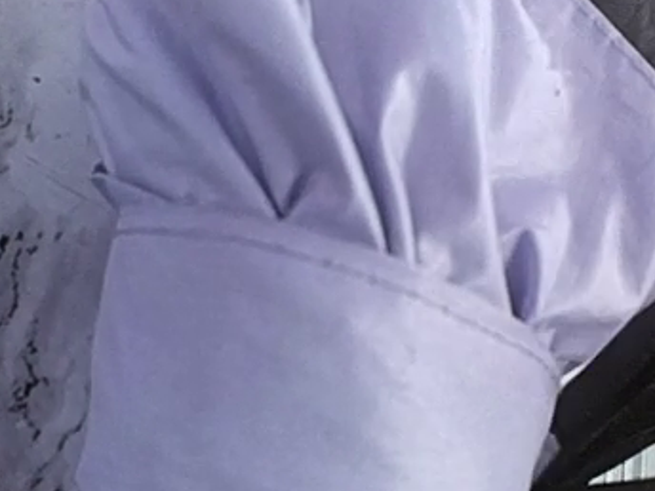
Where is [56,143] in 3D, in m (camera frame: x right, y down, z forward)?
(-0.044, -0.017, 0.098)

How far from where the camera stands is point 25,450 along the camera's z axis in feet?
0.271

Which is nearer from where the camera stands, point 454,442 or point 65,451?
point 454,442

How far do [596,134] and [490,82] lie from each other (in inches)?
0.59

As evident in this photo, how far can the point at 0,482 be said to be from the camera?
3.09 inches

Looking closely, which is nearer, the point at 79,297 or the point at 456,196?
the point at 456,196

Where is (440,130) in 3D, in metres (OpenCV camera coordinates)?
(0.009, -0.009, 0.051)

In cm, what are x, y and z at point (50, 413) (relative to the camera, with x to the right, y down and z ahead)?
(-4.1, 2.5, 8.7)

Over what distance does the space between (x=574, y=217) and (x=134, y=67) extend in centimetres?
4.3

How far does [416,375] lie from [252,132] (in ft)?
0.075

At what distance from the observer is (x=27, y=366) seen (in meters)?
0.086

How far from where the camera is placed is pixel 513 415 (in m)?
0.055

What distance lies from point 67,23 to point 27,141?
25 mm

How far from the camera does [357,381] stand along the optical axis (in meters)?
0.048

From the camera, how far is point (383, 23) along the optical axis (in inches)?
2.02

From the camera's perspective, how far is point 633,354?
0.113 meters

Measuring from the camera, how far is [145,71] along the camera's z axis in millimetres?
51

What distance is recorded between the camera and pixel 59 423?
8.8 centimetres

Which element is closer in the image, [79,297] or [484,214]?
[484,214]

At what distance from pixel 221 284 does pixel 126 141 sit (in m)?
0.015
